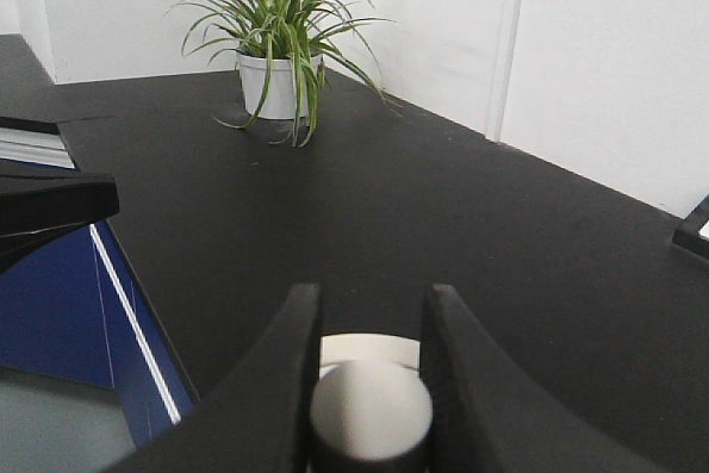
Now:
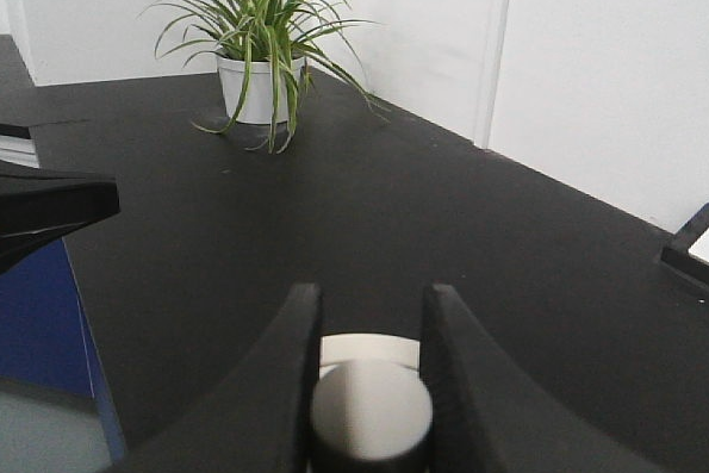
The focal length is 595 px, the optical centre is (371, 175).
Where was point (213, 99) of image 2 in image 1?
[235, 96]
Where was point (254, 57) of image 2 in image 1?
[275, 55]
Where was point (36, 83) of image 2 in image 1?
[56, 82]
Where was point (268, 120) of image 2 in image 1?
[290, 116]
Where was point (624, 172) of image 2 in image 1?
[635, 161]
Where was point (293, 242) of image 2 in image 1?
[324, 227]
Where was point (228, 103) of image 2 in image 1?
[249, 99]
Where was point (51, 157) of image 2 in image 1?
[80, 153]
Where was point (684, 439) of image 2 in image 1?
[703, 398]
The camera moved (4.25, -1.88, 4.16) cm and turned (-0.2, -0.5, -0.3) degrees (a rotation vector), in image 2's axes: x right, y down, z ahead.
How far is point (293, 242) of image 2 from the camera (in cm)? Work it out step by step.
Same point in image 1: (324, 227)
Lens distortion: small
Corrected for the turn = (324, 227) rotated by (0.2, 0.5, 0.3) degrees = (329, 225)
Parallax in x = 329 − 293 = 36 px
Pixels from centre = 329 − 371 = -42 px
Depth = (focal length × move right − pixels from centre × move ahead) ÷ parallax = (595 × 4.25 − (-42) × 4.16) ÷ 36 = (2528.75 − (-174.72)) ÷ 36 = 2703.47 ÷ 36 = 75.1 cm
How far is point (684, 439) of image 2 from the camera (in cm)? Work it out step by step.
Same point in image 1: (703, 398)
Lens distortion: small
Corrected for the turn = (703, 398) rotated by (0.2, 0.5, 0.3) degrees = (708, 398)
Parallax in y = 398 − 439 = -41 px
Pixels from centre = 398 − 175 = 223 px
Depth = (focal length × move down − pixels from centre × move ahead) ÷ parallax = (595 × (-1.88) − 223 × 4.16) ÷ (-41) = (-1118.6 − 927.68) ÷ (-41) = -2046.28 ÷ (-41) = 49.9 cm
